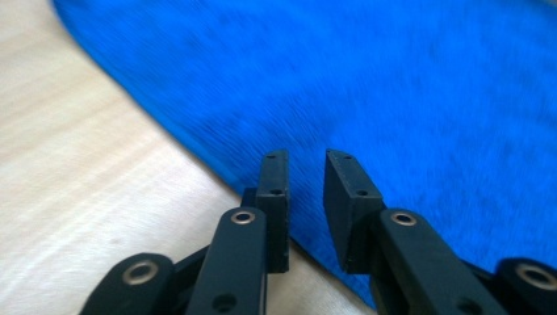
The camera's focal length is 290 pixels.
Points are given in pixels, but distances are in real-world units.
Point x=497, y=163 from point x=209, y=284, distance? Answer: Best guess: 18.6 cm.
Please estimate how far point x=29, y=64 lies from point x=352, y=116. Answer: approx 18.4 cm
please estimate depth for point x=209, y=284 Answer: Depth: 5.0 cm.
